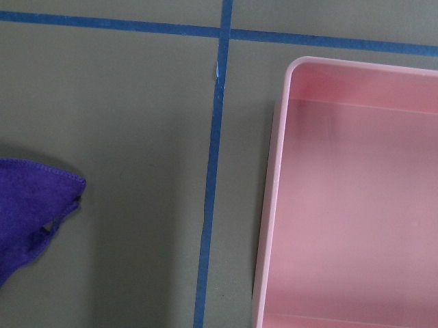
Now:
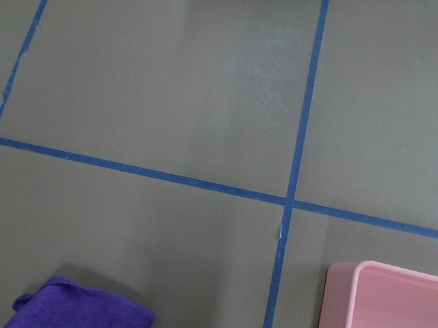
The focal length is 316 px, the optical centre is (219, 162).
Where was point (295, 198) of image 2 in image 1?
[232, 26]
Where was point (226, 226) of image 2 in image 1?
[152, 71]
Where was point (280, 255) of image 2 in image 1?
[219, 97]
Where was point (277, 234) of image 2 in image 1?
[213, 72]
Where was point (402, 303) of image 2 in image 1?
[360, 132]
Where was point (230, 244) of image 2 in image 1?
[159, 92]
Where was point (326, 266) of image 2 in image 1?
[272, 104]
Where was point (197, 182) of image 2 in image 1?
[109, 22]
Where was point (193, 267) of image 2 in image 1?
[119, 123]
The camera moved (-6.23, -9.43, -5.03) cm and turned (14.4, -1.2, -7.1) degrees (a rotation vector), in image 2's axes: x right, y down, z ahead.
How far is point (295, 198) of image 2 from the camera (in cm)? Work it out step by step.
Same point in image 1: (232, 26)
Lens distortion: small
Corrected for the turn = (232, 26) rotated by (-14.4, 1.2, 7.1) degrees = (248, 115)
Shift in y = 115 − 198 = -83 px
Pixels from centre = 115 − 162 = -47 px
Depth = (focal length × move down − pixels from centre × move ahead) / shift = (316 × (-9.43) − (-47) × (-5.03)) / (-83) = (-2979.88 − 236.41) / (-83) = -3216.29 / (-83) = 38.8 cm
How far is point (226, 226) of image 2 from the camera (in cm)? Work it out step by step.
Same point in image 1: (152, 71)
Lens distortion: small
Corrected for the turn = (152, 71) rotated by (-14.4, 1.2, 7.1) degrees = (168, 146)
Shift in y = 146 − 226 = -80 px
Pixels from centre = 146 − 162 = -16 px
Depth = (focal length × move down − pixels from centre × move ahead) / shift = (316 × (-9.43) − (-16) × (-5.03)) / (-80) = (-2979.88 − 80.48) / (-80) = -3060.36 / (-80) = 38.3 cm
